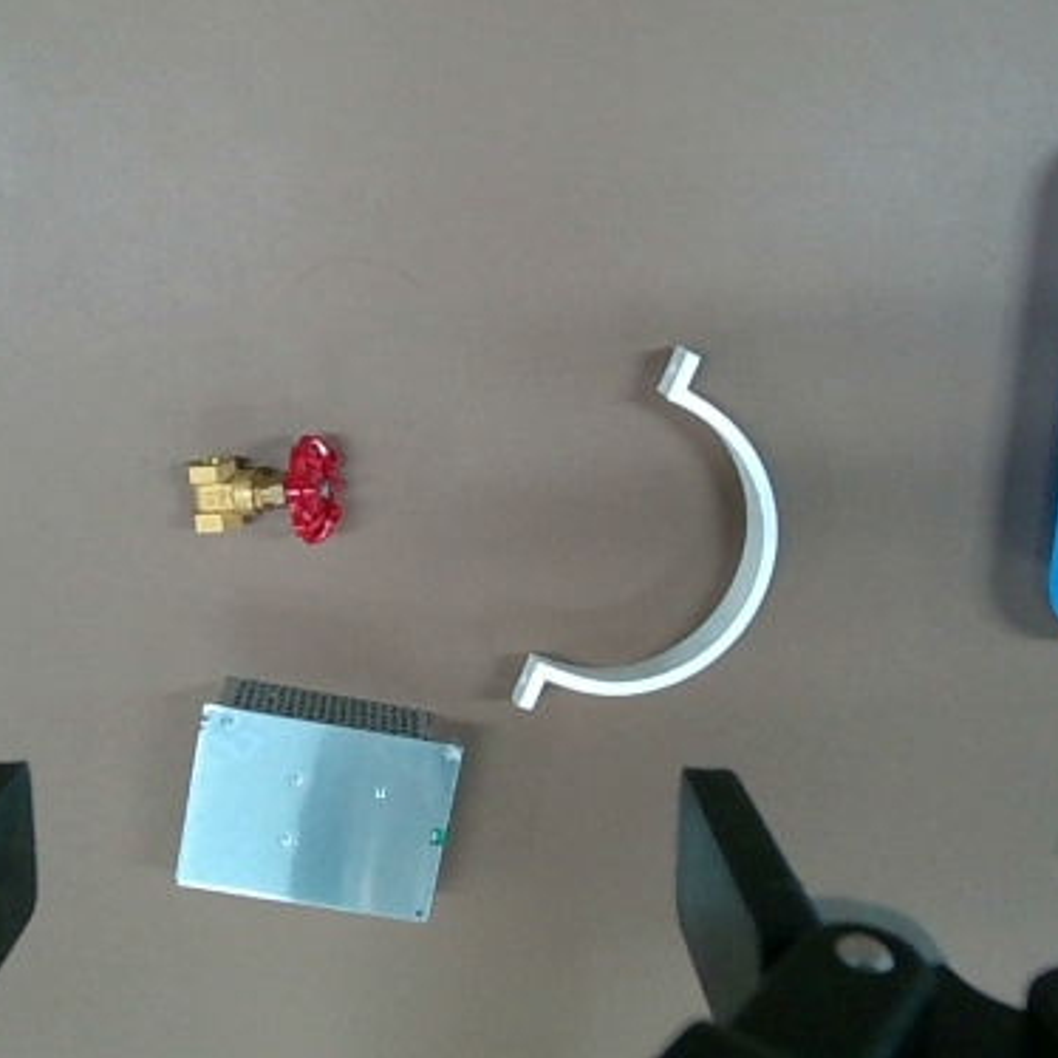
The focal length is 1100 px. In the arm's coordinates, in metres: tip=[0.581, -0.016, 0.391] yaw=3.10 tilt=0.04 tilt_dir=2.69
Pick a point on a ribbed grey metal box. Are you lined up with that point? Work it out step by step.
Ribbed grey metal box: at (318, 796)
Where the gripper would land: (377, 456)
Error right in the image ≈ -0.033 m
Error up in the image ≈ -0.165 m
Image right, in the arm's axes = (cos(yaw), sin(yaw)) = (cos(3.10), sin(3.10)) = (-0.999, 0.042)
Image up, in the arm's axes = (-sin(yaw), cos(yaw)) = (-0.042, -0.999)
Move = error right * image right + error up * image up = -0.033 * (-0.999, 0.042) + (-0.165) * (-0.042, -0.999) = (0.040, 0.163) m
New position = tip + move = (0.581, -0.016) + (0.040, 0.163) = (0.621, 0.147) m
Distance to move = sqrt(0.040^2 + 0.163^2) = 0.168 m
Lined up (within 0.02 m)? 0.168 >= 0.02, so no
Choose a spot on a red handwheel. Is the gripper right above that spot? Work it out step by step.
Red handwheel: at (278, 493)
Where the gripper would land: (377, 456)
Error right in the image ≈ -0.048 m
Error up in the image ≈ -0.013 m
Image right, in the arm's axes = (cos(yaw), sin(yaw)) = (cos(3.10), sin(3.10)) = (-0.999, 0.042)
Image up, in the arm's axes = (-sin(yaw), cos(yaw)) = (-0.042, -0.999)
Move = error right * image right + error up * image up = -0.048 * (-0.999, 0.042) + (-0.013) * (-0.042, -0.999) = (0.048, 0.011) m
New position = tip + move = (0.581, -0.016) + (0.048, 0.011) = (0.629, -0.005) m
Distance to move = sqrt(0.048^2 + 0.011^2) = 0.049 m
Lined up (within 0.02 m)? 0.049 >= 0.02, so no
